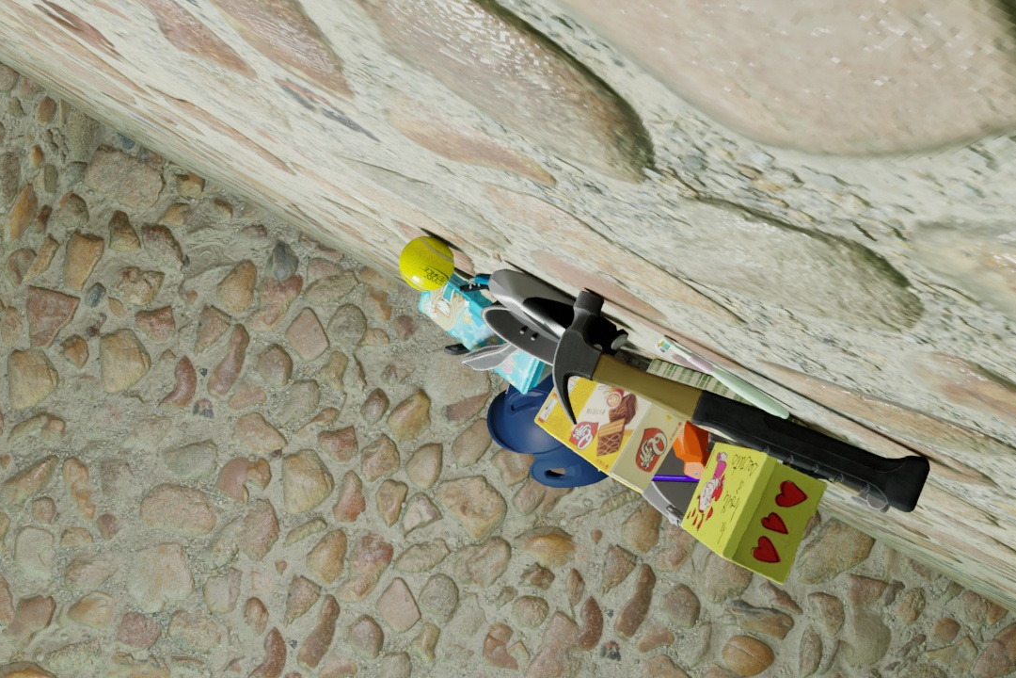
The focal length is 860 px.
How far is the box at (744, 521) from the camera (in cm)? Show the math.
Edge pixels: (695, 485), (803, 533)
Real span parallel to the image plane ~ 13.4 cm
Apparent span = sqrt((803 - 695)**2 + (533 - 485)**2) = 118 px
Distance from the camera = focal length * real span / apparent span = 860 * 13.4 / 118 = 97.7 cm
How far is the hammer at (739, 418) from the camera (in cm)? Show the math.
Edge pixels: (563, 332), (914, 508)
Real span parallel to the image plane ~ 34.6 cm
Apparent span = sqrt((914 - 563)**2 + (508 - 332)**2) = 393 px
Distance from the camera = focal length * real span / apparent span = 860 * 34.6 / 393 = 75.7 cm
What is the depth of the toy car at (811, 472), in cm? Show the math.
Edge pixels: (781, 462), (835, 482)
Real span parallel to the image plane ~ 8.1 cm
Apparent span = sqrt((835 - 781)**2 + (482 - 462)**2) = 58 px
Distance from the camera = focal length * real span / apparent span = 860 * 8.1 / 58 = 120.1 cm
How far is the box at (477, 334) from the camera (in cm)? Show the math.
Edge pixels: (421, 292), (536, 385)
Real span parallel to the image plane ~ 22.8 cm
Apparent span = sqrt((536 - 421)**2 + (385 - 292)**2) = 148 px
Distance from the camera = focal length * real span / apparent span = 860 * 22.8 / 148 = 132.5 cm
